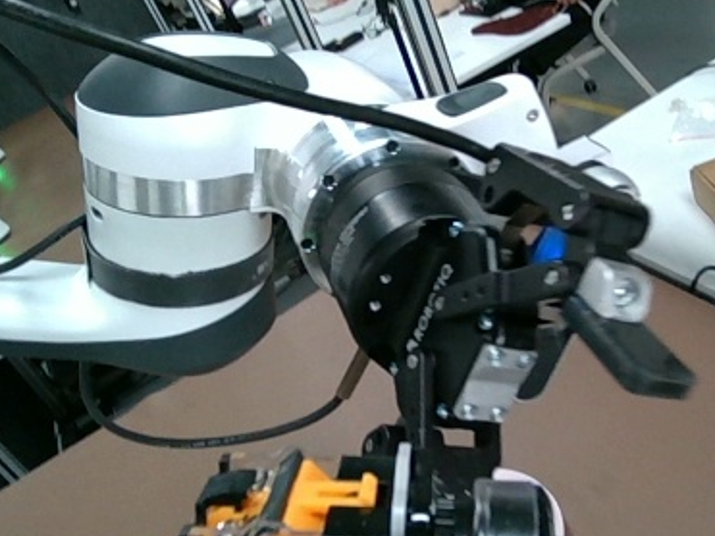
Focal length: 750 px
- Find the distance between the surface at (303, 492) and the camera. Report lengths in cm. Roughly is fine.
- 14 centimeters
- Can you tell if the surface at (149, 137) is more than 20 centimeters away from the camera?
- yes
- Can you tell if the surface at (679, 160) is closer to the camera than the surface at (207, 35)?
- no
